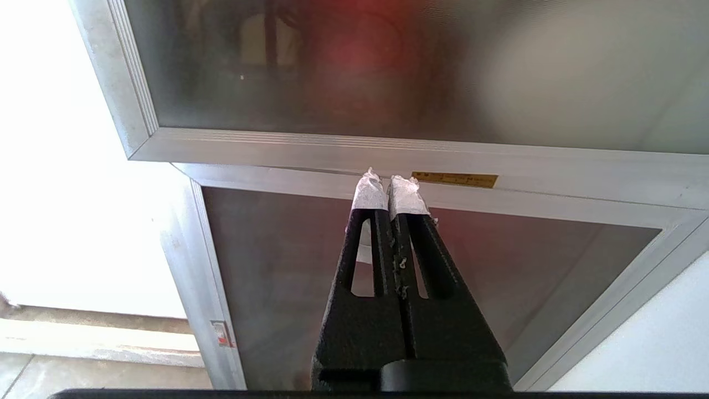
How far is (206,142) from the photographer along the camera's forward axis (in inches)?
14.01

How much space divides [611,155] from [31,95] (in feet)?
2.67

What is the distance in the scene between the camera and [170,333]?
97.6cm

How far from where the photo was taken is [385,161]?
1.177 feet

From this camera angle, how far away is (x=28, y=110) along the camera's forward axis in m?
0.58

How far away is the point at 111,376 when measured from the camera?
3.379 ft

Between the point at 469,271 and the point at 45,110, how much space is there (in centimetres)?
71.5

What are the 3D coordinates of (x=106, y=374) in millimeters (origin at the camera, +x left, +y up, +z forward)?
(733, -511, 1033)

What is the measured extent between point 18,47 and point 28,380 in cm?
97.7

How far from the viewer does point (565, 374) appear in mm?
653

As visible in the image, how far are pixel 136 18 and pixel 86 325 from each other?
39.78 inches

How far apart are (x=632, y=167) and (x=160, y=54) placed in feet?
1.52

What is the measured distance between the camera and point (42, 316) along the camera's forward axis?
966 mm

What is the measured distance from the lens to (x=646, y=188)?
373mm

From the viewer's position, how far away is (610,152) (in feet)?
1.15

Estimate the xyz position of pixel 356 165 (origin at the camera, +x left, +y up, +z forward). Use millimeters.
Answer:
(-1, 36, 365)

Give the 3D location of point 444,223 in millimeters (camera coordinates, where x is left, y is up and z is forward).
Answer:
(-104, -27, 416)

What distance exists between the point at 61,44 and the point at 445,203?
1.928 feet
